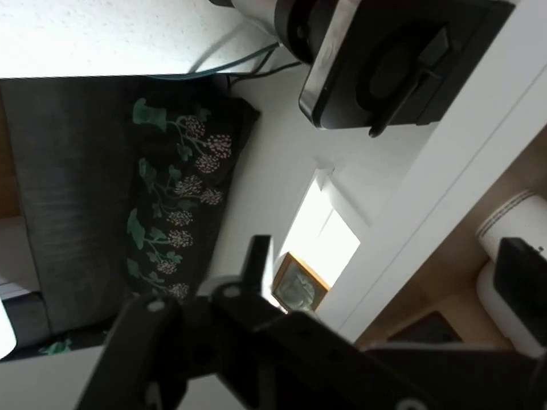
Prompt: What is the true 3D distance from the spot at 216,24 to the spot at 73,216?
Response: 944 mm

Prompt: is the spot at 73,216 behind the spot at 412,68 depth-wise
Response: Yes

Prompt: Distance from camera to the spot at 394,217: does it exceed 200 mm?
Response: Yes

